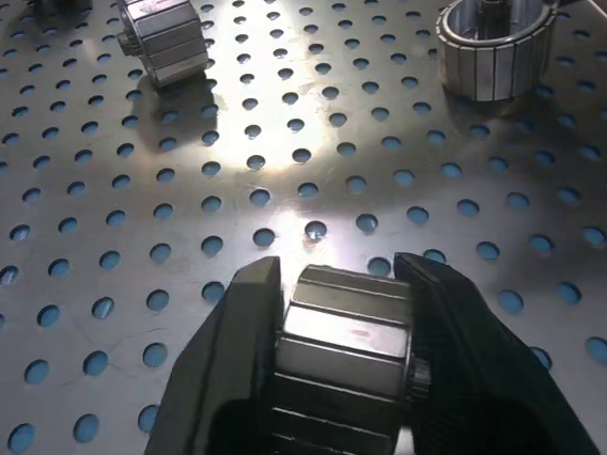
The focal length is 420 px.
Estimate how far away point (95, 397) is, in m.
0.10
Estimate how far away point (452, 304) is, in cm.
7.2
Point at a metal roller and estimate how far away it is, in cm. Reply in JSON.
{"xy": [495, 32], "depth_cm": 14.6}
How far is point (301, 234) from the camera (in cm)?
12.3
